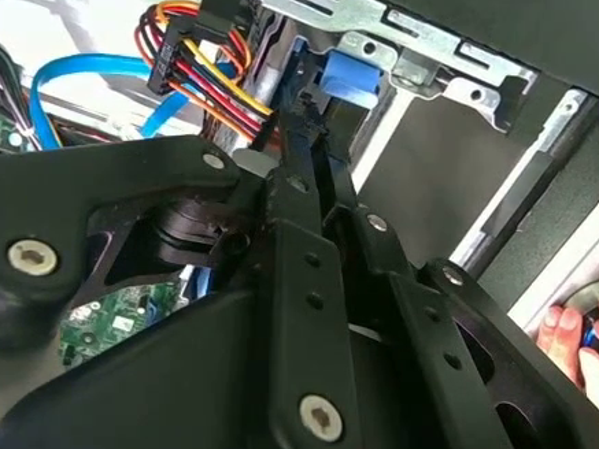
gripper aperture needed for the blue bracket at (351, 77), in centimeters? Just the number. 1.2
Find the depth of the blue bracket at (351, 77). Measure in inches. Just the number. 6.2
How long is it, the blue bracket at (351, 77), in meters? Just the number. 0.018
